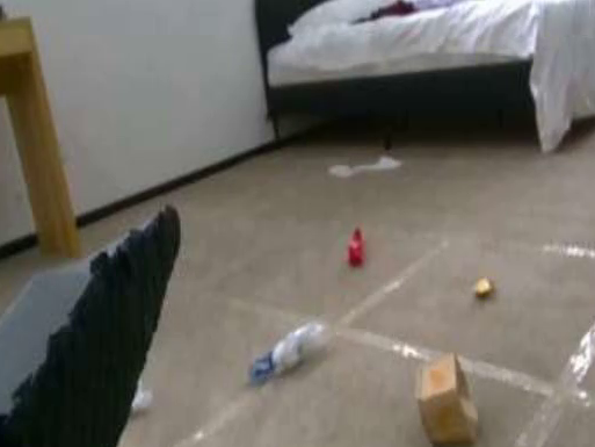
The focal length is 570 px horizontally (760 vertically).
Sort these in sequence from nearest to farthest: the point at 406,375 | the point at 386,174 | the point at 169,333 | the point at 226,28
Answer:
the point at 406,375, the point at 169,333, the point at 386,174, the point at 226,28

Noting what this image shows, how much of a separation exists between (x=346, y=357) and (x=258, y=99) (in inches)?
104.15

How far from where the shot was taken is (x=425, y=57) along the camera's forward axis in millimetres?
2919

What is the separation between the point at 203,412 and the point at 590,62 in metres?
2.324

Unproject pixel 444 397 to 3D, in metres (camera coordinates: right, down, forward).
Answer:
(0.256, 0.226, 0.952)

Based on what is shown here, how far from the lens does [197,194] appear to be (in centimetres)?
319.0

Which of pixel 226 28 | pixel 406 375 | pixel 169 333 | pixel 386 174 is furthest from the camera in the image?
pixel 226 28

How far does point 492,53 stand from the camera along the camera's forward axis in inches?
102.87

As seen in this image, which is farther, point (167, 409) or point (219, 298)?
point (219, 298)

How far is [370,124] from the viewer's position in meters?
3.924

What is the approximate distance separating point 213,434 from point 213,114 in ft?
8.369

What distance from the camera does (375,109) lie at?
3.283 metres

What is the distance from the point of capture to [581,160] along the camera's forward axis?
7.443 feet

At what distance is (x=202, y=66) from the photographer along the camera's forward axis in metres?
3.524

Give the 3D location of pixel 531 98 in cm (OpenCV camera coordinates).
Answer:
(109.1, -43.9, 252.1)

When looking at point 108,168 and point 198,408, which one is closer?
point 198,408

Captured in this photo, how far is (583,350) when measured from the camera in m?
1.129

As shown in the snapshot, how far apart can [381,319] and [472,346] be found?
11.00 inches

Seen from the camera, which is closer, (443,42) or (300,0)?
(443,42)

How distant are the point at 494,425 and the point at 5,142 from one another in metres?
2.585

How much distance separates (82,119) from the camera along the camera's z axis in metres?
3.045

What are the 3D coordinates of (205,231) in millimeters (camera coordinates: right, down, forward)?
(-389, 27, 2525)

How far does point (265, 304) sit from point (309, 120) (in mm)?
2515
